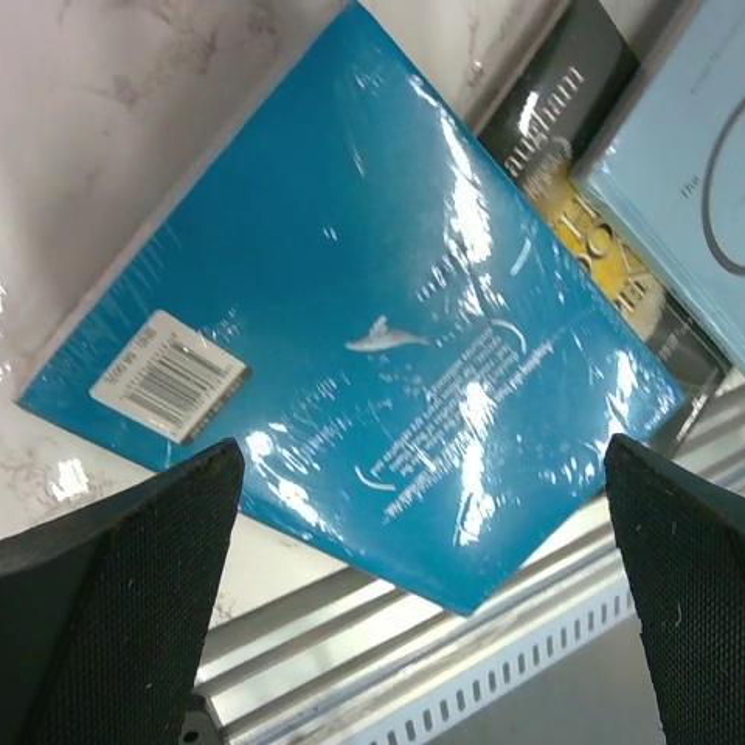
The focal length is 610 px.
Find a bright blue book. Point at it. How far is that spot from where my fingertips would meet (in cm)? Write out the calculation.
Where the fingertips would meet: pixel (419, 451), depth ≈ 14.9 cm
Bright blue book: pixel (353, 303), depth ≈ 19.7 cm
Forward = object depth - fingertip depth = 19.7 - 14.9 = 4.8 cm
Right of the fingertips ≈ -2.2 cm
Down from the fingertips ≈ -4.2 cm
Straight-line distance = sqrt(forward^2 + right^2 + down^2) = sqrt(4.8^2 + (-2.2)^2 + (-4.2)^2) = 6.7 cm
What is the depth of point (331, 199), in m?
0.180
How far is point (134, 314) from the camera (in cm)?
17.5
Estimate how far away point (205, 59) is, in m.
0.191
